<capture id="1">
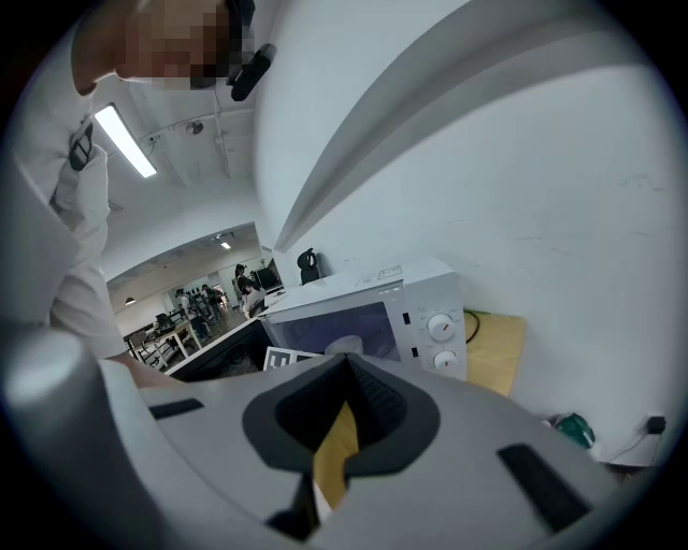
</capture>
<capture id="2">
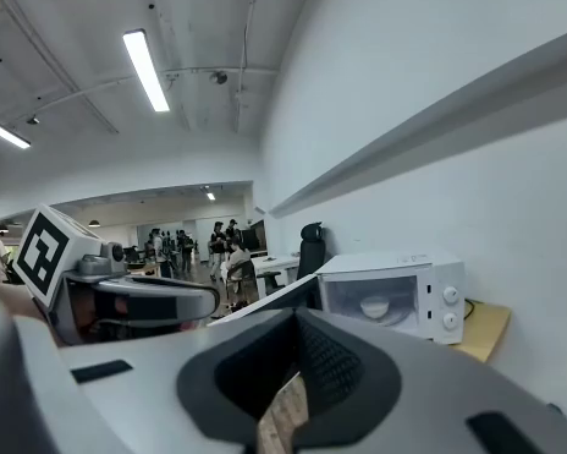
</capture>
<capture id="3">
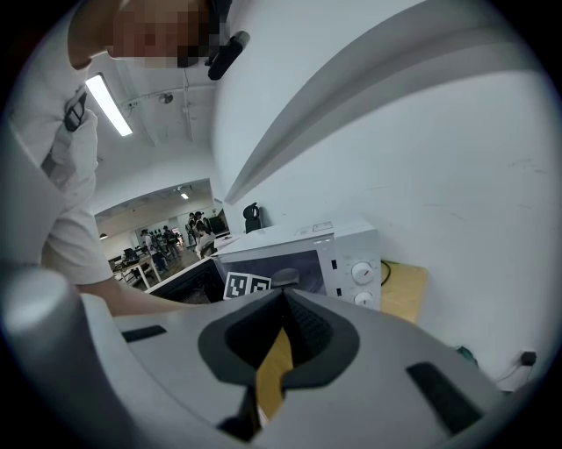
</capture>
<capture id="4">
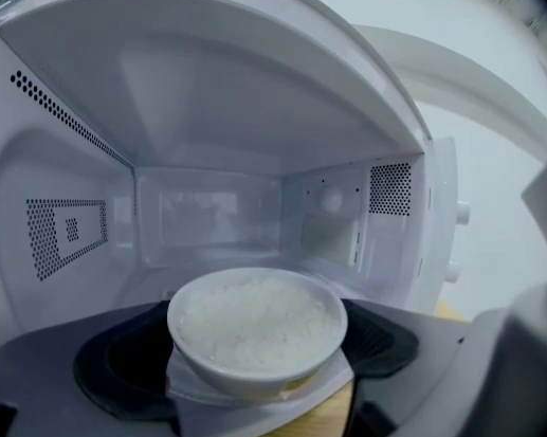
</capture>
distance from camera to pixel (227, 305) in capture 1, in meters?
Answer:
4.27 m.
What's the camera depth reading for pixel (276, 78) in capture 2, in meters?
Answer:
2.05 m.
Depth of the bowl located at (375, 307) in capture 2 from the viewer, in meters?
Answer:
0.56 m.
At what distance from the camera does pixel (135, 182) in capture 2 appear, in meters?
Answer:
2.91 m.
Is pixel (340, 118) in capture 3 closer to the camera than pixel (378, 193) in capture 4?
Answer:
No.
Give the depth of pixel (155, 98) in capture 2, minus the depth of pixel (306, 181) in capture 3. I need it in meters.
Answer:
0.99 m.
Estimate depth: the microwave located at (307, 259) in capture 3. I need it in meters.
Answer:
0.59 m.
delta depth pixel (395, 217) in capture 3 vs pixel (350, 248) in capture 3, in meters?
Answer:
0.18 m.
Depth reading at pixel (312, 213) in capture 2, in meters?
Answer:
1.96 m.
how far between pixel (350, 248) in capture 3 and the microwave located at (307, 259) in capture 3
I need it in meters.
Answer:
0.38 m.
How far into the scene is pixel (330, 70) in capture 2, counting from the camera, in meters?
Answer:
0.95 m.
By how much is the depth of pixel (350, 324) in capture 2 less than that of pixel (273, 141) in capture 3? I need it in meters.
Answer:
0.72 m.
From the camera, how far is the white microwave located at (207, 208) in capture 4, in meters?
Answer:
0.28 m.
